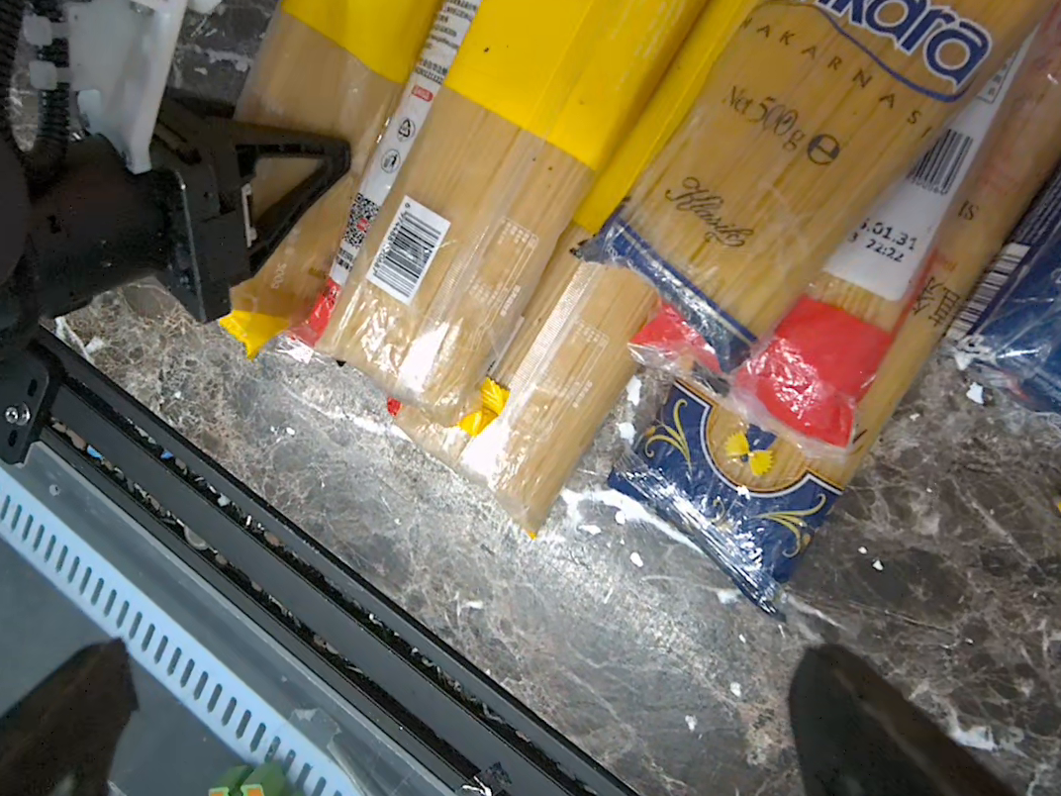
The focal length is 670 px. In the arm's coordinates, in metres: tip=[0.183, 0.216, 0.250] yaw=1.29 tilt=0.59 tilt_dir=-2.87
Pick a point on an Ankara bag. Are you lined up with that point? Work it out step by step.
Ankara bag: pixel (883, 98)
Spot straight below the gripper: (614, 424)
Gap right in the picture ≈ 0.093 m
Gap up in the picture ≈ 0.114 m
Picture right, in the arm's axes = (cos(yaw), sin(yaw)) = (cos(1.29), sin(1.29)) = (0.277, 0.961)
Picture up, in the arm's axes = (-sin(yaw), cos(yaw)) = (-0.961, 0.277)
Move = gap right × picture right + gap up × picture up = 0.093 × (0.277, 0.961) + 0.114 × (-0.961, 0.277) = (-0.084, 0.121) m
New position = tip + move = (0.183, 0.216) + (-0.084, 0.121) = (0.099, 0.337) m
Length of the move = √((-0.084)² + 0.121²) = 0.147 m
Lined up (within 0.02 m)? 0.147 ≥ 0.02, so no
